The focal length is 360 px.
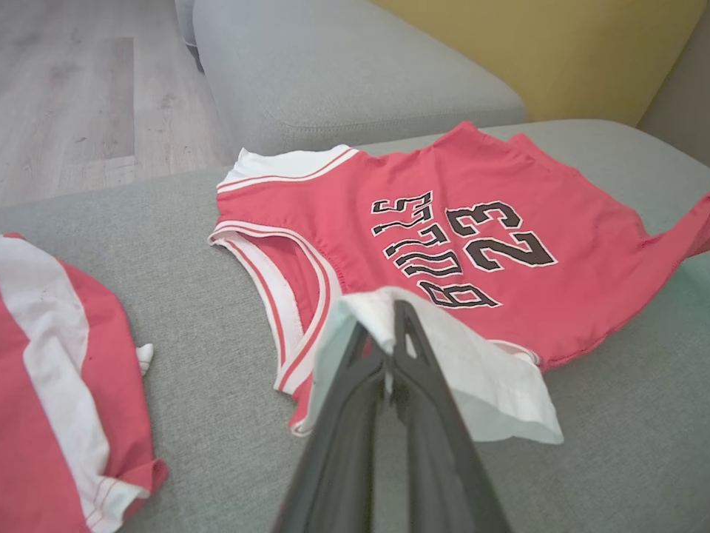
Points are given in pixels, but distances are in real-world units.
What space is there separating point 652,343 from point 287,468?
0.959 feet

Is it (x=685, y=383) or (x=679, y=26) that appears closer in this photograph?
(x=685, y=383)

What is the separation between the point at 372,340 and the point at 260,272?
216mm

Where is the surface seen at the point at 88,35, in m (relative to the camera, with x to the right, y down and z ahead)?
(-1.311, -1.139, 1.860)

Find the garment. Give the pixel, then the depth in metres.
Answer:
[431,221], 0.323 metres

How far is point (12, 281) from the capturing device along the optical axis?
24.6 centimetres

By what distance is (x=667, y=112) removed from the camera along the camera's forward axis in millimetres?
777

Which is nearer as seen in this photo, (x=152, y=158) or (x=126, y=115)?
(x=152, y=158)

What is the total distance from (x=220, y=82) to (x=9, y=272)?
785 mm

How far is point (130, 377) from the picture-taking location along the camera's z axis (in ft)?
0.71

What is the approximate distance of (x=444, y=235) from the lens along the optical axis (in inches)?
12.31

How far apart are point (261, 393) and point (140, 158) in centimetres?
111.6

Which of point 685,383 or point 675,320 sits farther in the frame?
point 675,320

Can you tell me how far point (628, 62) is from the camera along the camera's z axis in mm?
671

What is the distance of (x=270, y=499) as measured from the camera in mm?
187

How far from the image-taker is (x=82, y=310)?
9.92 inches

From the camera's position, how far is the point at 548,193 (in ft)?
1.23

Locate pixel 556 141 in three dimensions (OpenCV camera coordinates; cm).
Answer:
(29.5, -18.4, 50.8)
